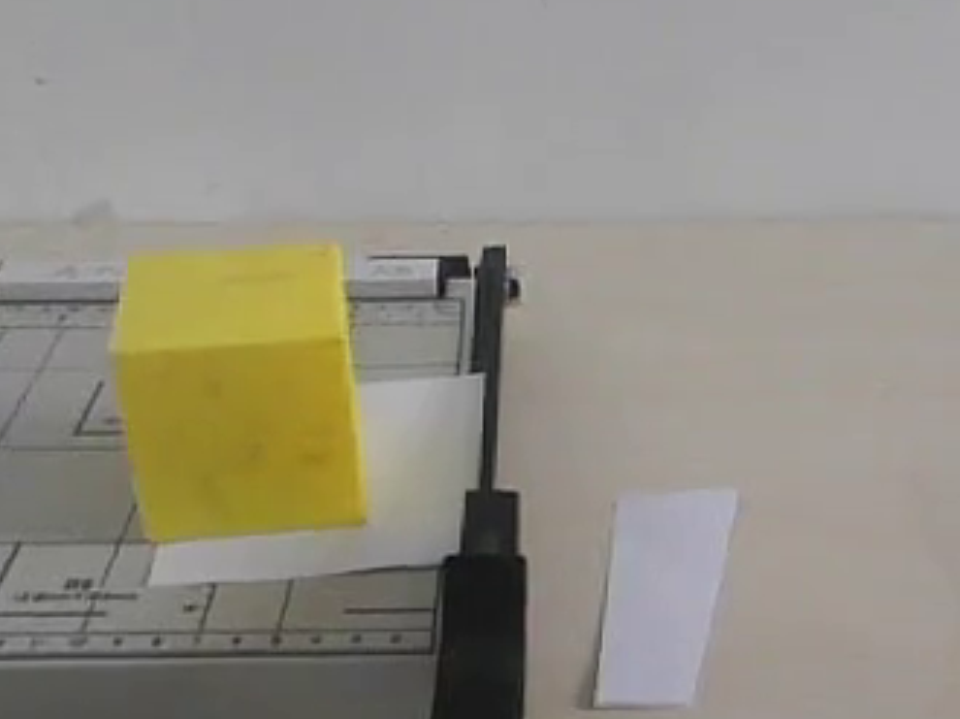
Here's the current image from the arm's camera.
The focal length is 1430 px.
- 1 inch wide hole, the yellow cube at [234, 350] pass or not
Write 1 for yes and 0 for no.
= 0
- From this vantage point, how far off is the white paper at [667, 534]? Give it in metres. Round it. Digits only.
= 0.46
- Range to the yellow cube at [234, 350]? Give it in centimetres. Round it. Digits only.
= 37
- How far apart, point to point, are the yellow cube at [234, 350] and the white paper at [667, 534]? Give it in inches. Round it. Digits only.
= 6
